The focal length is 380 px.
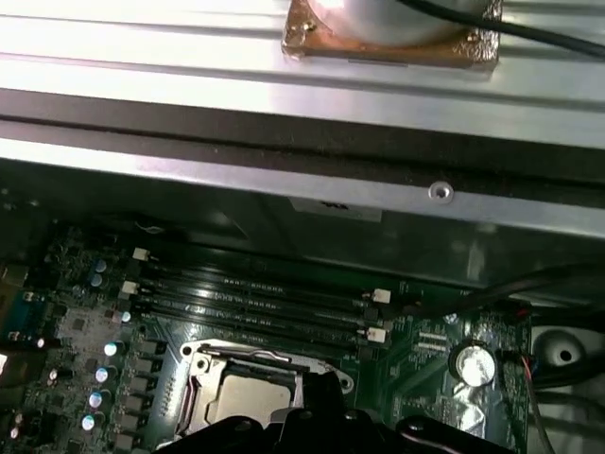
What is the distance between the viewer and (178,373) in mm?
219

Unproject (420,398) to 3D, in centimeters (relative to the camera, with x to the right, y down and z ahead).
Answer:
(6.3, 8.9, 19.8)

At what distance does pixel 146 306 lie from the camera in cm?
23.4

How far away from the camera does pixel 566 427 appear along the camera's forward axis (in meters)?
0.18

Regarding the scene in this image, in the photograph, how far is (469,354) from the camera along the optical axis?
0.20m

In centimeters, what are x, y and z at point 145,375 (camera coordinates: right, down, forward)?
(-9.4, 8.6, 22.1)

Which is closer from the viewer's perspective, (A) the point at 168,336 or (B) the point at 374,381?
(B) the point at 374,381

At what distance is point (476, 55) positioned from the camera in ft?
0.81

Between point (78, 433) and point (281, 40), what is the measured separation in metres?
0.30

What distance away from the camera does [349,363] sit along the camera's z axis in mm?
207

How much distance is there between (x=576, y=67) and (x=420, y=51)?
0.329 feet

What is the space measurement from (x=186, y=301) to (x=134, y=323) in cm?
3.7

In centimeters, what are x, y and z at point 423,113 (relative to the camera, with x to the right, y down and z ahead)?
(8.0, -7.8, 24.8)

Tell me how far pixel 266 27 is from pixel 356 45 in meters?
0.08

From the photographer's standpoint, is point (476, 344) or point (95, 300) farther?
point (95, 300)

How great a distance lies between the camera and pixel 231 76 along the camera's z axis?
11.09 inches

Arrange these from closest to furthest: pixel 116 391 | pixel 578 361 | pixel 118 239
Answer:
pixel 578 361 < pixel 116 391 < pixel 118 239

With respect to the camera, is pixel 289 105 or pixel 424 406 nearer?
pixel 424 406

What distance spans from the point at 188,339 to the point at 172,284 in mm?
36

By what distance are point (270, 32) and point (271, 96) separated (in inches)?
2.29

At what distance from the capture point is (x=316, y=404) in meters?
0.11

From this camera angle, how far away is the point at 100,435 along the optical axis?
216 mm

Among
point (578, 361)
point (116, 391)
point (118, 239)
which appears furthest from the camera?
point (118, 239)
